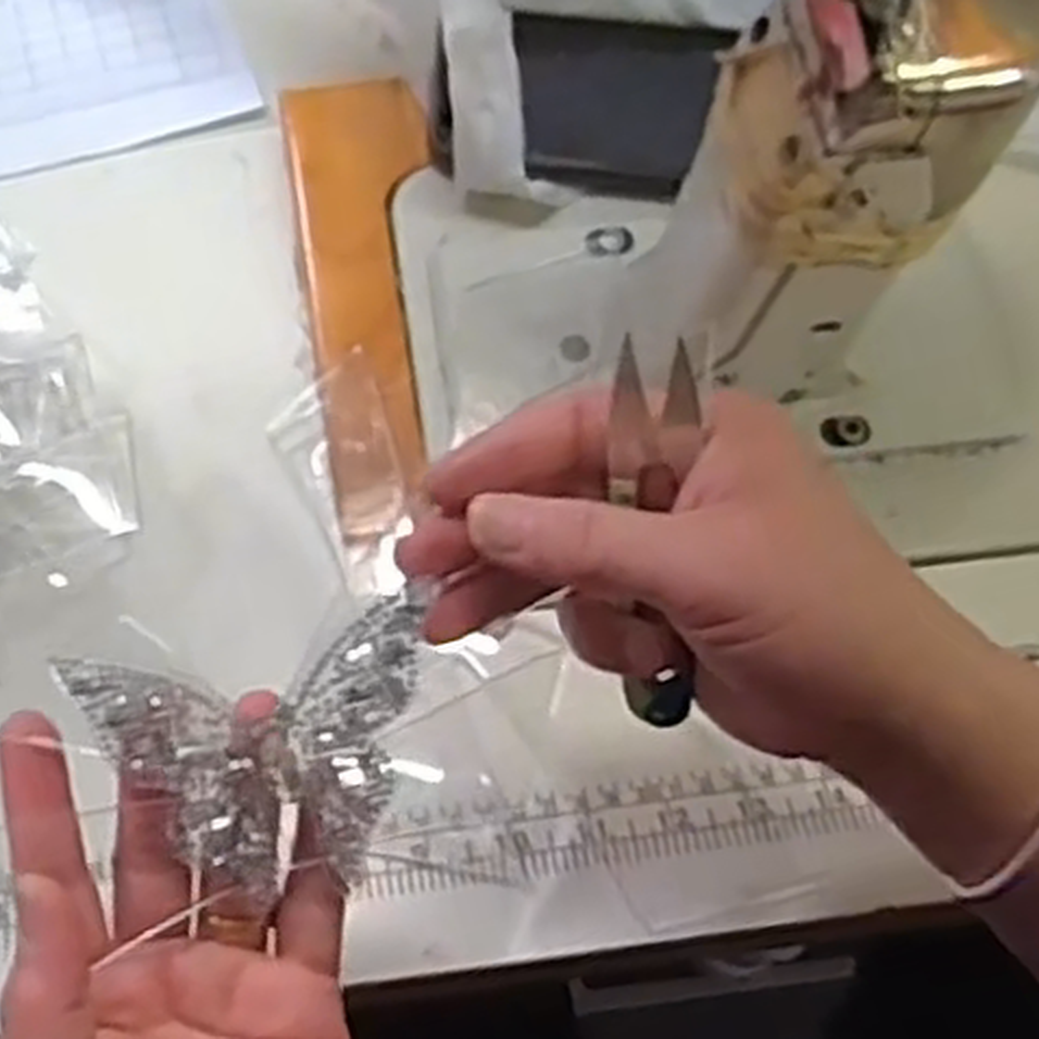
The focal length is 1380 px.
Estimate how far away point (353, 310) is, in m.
0.51
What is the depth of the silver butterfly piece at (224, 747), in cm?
32.7
